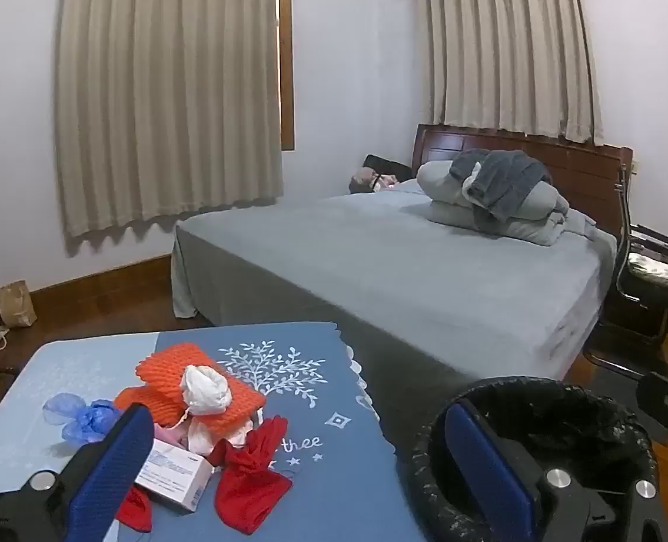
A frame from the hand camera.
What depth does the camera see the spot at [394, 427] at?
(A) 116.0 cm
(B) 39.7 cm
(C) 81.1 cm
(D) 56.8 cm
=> C
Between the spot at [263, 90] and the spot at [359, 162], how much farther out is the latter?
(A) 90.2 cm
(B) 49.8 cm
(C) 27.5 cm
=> A
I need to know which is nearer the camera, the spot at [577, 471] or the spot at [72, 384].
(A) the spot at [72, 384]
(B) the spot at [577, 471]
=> B
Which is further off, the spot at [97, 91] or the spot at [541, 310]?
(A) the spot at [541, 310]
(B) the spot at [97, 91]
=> B
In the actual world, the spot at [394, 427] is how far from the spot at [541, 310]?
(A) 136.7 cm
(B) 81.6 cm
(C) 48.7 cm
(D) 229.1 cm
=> C
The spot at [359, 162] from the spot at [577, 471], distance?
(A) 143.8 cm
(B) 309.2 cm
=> B
